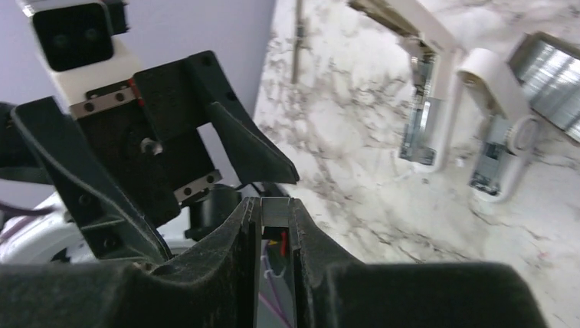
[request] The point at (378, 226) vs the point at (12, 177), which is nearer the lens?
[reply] the point at (12, 177)
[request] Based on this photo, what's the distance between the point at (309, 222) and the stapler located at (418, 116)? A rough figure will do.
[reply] 8 inches
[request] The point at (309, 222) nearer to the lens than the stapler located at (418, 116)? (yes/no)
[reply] yes
